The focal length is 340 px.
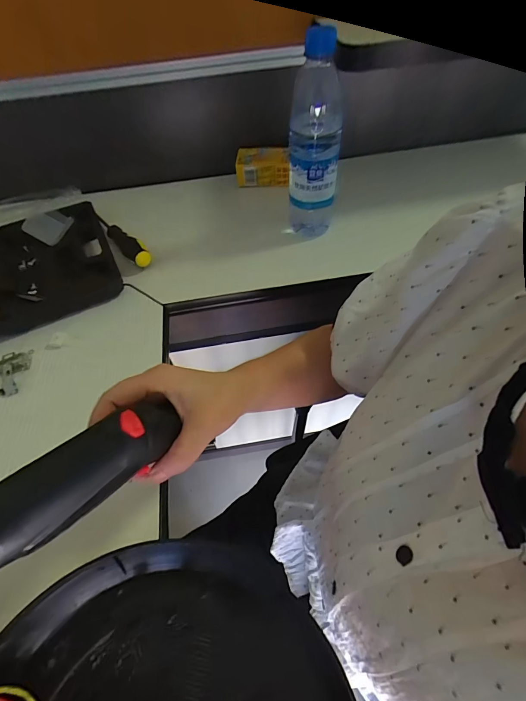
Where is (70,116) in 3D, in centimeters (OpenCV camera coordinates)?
(-30.1, -36.5, 52.9)

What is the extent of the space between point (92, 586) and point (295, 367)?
0.797 feet

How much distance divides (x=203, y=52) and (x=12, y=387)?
49.0 centimetres

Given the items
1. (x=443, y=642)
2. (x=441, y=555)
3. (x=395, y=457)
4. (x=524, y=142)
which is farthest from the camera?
(x=524, y=142)

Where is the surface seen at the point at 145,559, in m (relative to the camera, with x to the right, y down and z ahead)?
(-0.092, 0.164, 0.266)

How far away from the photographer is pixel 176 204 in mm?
602

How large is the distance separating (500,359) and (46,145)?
77.9 cm

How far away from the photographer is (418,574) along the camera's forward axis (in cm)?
20.0

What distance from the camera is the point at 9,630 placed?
22.8 cm

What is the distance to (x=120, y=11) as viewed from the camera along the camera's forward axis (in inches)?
15.95

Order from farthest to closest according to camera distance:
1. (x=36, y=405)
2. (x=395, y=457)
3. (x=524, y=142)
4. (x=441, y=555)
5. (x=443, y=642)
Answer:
(x=524, y=142), (x=36, y=405), (x=395, y=457), (x=441, y=555), (x=443, y=642)

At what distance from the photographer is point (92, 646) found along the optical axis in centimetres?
24.3

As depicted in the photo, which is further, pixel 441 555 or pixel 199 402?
pixel 199 402

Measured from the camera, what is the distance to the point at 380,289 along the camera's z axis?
33.3cm

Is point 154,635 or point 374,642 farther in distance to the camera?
point 154,635

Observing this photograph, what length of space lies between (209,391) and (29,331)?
0.301m

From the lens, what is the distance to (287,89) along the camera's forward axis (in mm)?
563

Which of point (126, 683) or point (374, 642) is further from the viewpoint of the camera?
point (126, 683)

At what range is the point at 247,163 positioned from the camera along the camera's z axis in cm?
55.1

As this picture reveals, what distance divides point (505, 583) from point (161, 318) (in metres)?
0.405

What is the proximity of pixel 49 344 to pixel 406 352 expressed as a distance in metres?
0.396

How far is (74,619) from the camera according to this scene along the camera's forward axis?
249mm

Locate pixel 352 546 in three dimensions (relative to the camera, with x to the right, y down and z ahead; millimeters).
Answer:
(63, 139, 240)
